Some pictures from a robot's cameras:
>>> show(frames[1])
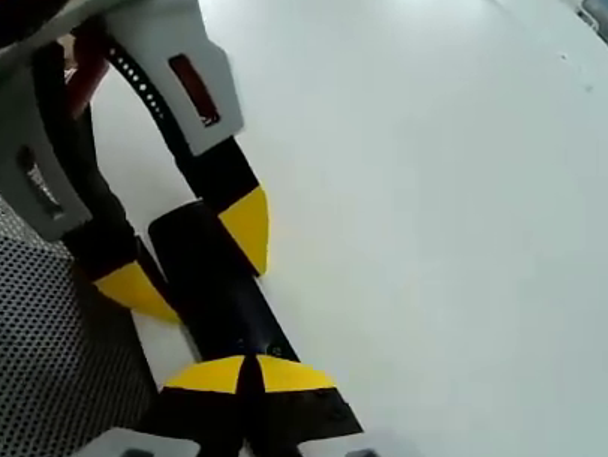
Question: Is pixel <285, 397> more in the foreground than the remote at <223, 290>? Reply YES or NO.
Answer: YES

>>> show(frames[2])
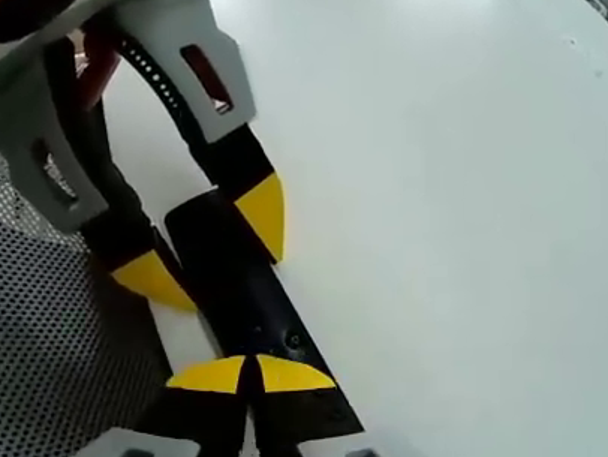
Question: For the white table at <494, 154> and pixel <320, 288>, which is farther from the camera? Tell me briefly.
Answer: My answer is the white table at <494, 154>.

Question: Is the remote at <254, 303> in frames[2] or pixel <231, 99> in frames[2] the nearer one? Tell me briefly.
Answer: Closer: pixel <231, 99> in frames[2]

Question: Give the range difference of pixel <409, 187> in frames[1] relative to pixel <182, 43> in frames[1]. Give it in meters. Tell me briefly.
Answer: Around 0.111 m deeper.

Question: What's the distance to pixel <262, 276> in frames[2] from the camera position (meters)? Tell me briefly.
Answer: 0.157 m, roughly.

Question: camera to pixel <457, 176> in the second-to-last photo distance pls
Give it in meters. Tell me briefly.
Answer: 0.197 m, roughly.

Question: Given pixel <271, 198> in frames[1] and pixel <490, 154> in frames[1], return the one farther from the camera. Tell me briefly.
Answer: Pixel <490, 154> in frames[1].

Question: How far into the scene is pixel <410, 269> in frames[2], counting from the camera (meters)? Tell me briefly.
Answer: I'd estimate 0.165 m.

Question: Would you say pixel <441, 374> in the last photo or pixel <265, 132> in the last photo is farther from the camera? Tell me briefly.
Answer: Pixel <265, 132> in the last photo is further.

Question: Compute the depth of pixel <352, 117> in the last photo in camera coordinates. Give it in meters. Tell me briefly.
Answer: Depth: 0.200 m.

